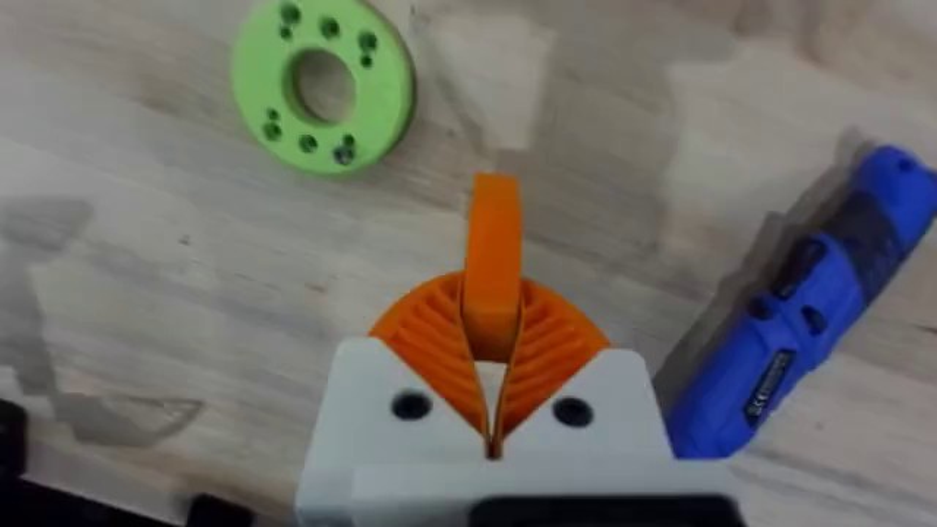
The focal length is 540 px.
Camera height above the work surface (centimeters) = 29.6
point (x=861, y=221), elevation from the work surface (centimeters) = 2.7
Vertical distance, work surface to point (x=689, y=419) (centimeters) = 3.1
